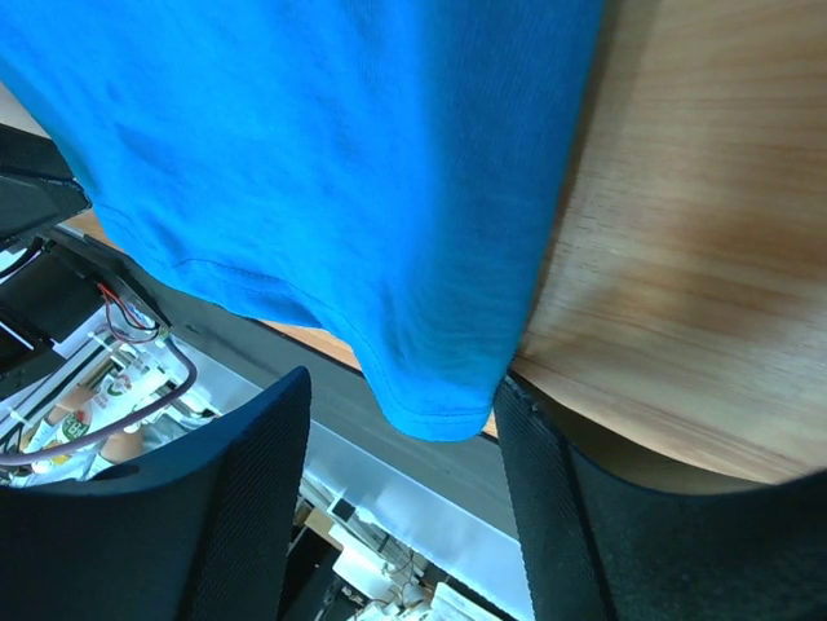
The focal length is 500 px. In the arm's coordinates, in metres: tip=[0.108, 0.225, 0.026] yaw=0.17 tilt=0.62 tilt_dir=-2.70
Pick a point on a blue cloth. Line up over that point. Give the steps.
Blue cloth: at (343, 167)
Spot straight below the gripper: (404, 376)
Offset right in the picture ~ -0.022 m
Offset up in the picture ~ 0.063 m
Picture right, in the arm's axes = (cos(yaw), sin(yaw)) = (cos(0.17), sin(0.17)) = (0.986, 0.169)
Picture up, in the arm's axes = (-sin(yaw), cos(yaw)) = (-0.169, 0.986)
Move = offset right * picture right + offset up * picture up = -0.022 * (0.986, 0.169) + 0.063 * (-0.169, 0.986) = (-0.032, 0.058) m
New position = tip + move = (0.108, 0.225) + (-0.032, 0.058) = (0.076, 0.283) m
Length of the move = sqrt((-0.032)**2 + 0.058**2) = 0.066 m
Lined up before the move (within 0.02 m)? 0.066 >= 0.02, so no
